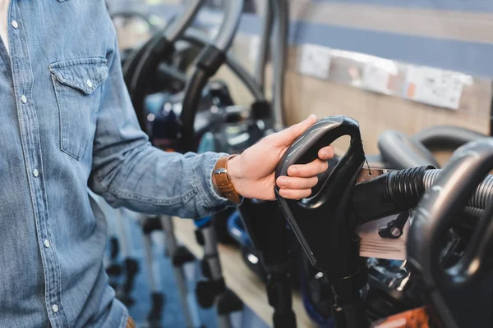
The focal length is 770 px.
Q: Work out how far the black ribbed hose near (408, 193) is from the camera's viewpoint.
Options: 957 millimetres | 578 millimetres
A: 957 millimetres
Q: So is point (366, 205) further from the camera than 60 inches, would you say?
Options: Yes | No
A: No
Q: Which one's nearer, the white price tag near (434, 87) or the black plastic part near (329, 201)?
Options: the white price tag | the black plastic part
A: the black plastic part
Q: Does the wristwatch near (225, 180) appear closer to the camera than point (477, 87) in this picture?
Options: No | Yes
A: Yes
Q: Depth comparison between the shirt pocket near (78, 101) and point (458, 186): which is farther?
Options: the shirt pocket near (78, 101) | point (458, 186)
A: the shirt pocket near (78, 101)
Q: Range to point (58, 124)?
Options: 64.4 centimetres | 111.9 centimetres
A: 111.9 centimetres
